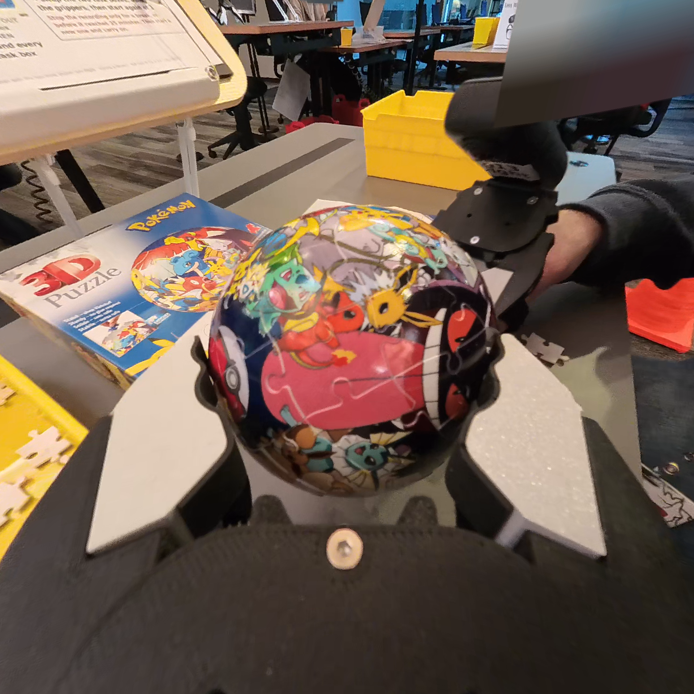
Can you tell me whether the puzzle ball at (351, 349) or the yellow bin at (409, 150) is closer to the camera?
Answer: The puzzle ball
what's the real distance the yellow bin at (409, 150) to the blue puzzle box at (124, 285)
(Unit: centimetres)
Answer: 49.2 cm
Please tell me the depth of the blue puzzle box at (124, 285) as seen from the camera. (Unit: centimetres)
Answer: 23.4 cm
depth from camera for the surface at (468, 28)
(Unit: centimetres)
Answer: 424.4 cm
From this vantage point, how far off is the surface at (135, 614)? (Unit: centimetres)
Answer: 4.2 cm
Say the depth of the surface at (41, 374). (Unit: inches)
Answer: 10.5 in
